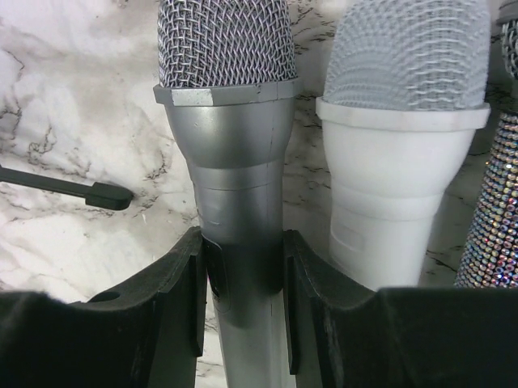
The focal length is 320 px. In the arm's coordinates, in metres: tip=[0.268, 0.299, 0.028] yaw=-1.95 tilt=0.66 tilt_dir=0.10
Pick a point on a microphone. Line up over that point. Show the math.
Microphone: pixel (401, 108)
Where the gripper would land: (248, 237)
Offset right in the image ~ 0.059 m
Offset up in the image ~ 0.059 m
Image right, in the arm's axes = (cos(yaw), sin(yaw)) = (cos(-1.95), sin(-1.95)) = (-0.370, -0.929)
Image up, in the arm's axes = (-sin(yaw), cos(yaw)) = (0.929, -0.370)
Move = offset right * image right + offset up * image up = 0.059 * (-0.370, -0.929) + 0.059 * (0.929, -0.370) = (0.033, -0.077) m
New position = tip + move = (0.268, 0.299) + (0.033, -0.077) = (0.301, 0.222) m
Length of the move = sqrt(0.033**2 + (-0.077)**2) = 0.084 m
Lined up before the move (within 0.02 m)? 0.084 >= 0.02, so no
